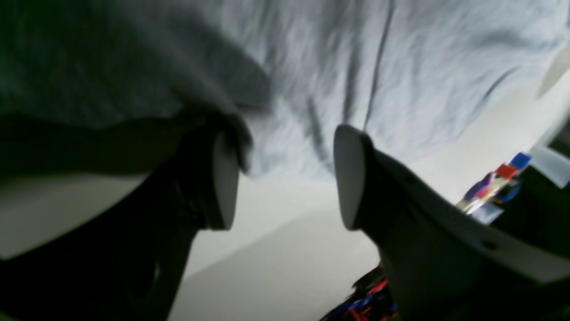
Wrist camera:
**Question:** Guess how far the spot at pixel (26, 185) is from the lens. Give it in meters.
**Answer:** 0.088

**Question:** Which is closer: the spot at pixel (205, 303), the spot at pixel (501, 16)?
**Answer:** spot at pixel (501, 16)

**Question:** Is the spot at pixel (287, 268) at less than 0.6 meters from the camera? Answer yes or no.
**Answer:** yes

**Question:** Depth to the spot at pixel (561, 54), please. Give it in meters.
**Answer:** 0.235

